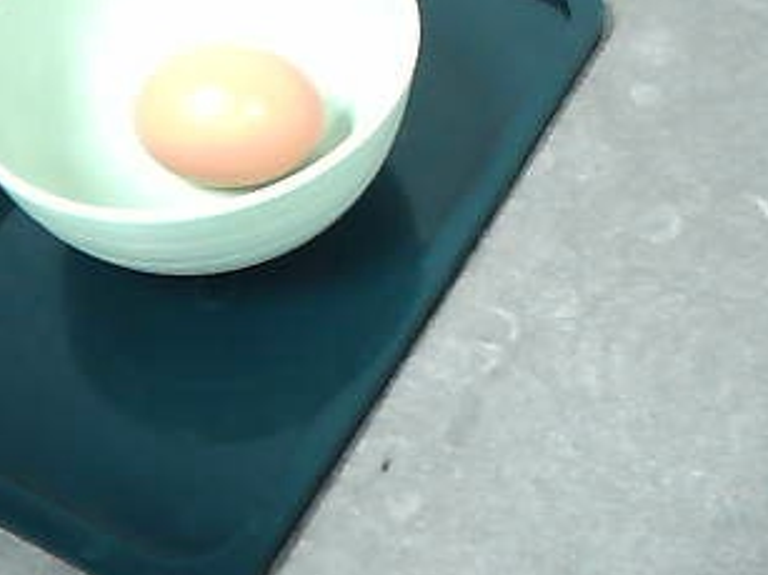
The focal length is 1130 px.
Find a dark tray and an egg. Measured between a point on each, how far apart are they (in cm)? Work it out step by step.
Dark tray: at (191, 426), depth ≈ 31.9 cm
Egg: at (231, 116), depth ≈ 33.2 cm
Difference in the image plane ≈ 9.1 cm
Depth difference = 33.2 − 31.9 = 1.3 cm
Distance = √(difference in the image plane² + depth difference²) = √(9.1² + 1.3²) = 9.2 cm
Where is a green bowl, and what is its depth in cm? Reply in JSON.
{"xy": [78, 151], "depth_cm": 35.6}
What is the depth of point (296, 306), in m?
0.340
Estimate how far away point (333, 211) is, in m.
0.321
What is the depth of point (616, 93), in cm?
38.0
